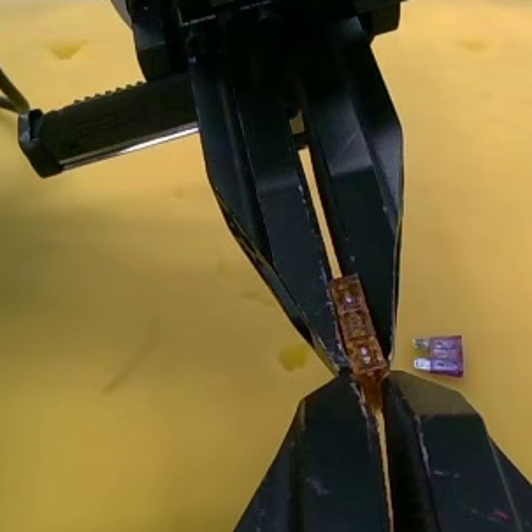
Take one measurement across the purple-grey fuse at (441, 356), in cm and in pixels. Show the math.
True size ≈ 1.8 cm
Endpoints: (415, 356), (462, 356)
Size in pixels = 462 − 415 = 47 px
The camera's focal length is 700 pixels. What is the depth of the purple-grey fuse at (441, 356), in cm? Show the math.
Depth = focal length × true size / size in pixels = 700 × 1.8 / 47 = 26.8 cm
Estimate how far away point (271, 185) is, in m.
0.13
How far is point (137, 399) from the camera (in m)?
0.23
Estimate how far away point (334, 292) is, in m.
0.12
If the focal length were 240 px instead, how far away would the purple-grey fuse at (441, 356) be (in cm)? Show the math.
Depth = focal length × true size / size in pixels = 240 × 1.8 / 47 = 9.2 cm
